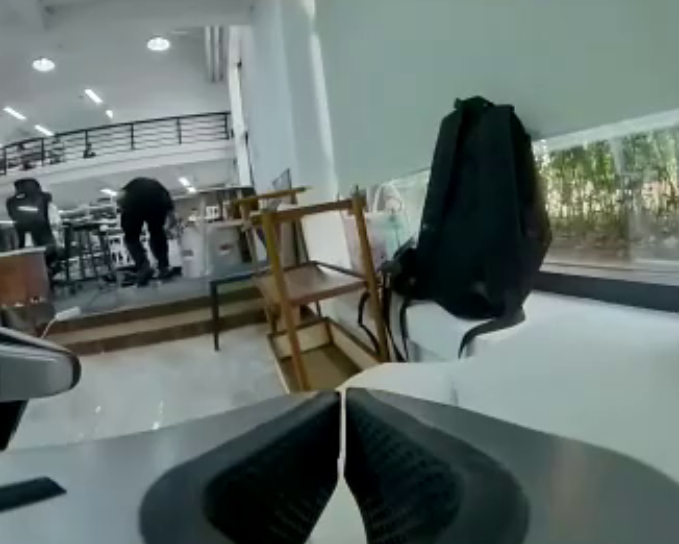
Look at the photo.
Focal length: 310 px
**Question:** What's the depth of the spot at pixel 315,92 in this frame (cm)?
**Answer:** The range from the camera to the spot at pixel 315,92 is 155.1 centimetres.

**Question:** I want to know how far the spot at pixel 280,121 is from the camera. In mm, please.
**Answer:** From the lens, the spot at pixel 280,121 is about 1777 millimetres away.

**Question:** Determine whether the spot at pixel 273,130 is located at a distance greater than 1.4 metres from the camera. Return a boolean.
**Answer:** true

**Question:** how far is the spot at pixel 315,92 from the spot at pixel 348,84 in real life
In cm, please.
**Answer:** Straight-line distance, the spot at pixel 348,84 to the spot at pixel 315,92: 36.0 centimetres.

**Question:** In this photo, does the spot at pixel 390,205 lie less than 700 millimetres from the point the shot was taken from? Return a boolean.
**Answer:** false

